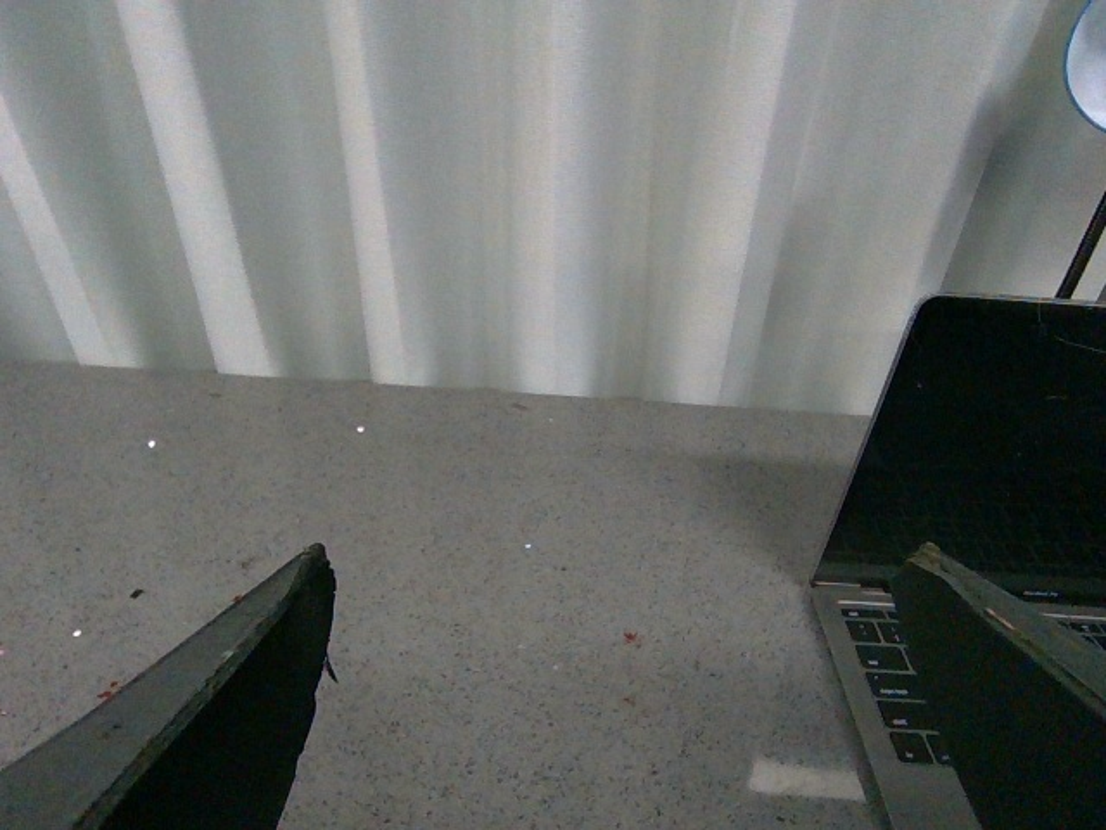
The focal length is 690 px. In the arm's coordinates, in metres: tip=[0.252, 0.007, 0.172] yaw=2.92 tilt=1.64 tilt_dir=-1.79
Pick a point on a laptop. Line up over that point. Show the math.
Laptop: pixel (968, 502)
Spot straight below the gripper: below the picture
Gap right in the picture ≈ 0.237 m
Gap up in the picture ≈ 0.252 m
Picture right, in the arm's axes = (cos(yaw), sin(yaw)) = (cos(2.92), sin(2.92)) = (-0.976, 0.220)
Picture up, in the arm's axes = (-sin(yaw), cos(yaw)) = (-0.220, -0.976)
Move = gap right × picture right + gap up × picture up = 0.237 × (-0.976, 0.220) + 0.252 × (-0.220, -0.976) = (-0.287, -0.194) m
Target = tip + move = (0.252, 0.007) + (-0.287, -0.194) = (-0.035, -0.187) m
Distance to move = √((-0.287)² + (-0.194)²) = 0.346 m
Already lined up (within 0.02 m)? 0.346 ≥ 0.02, so no
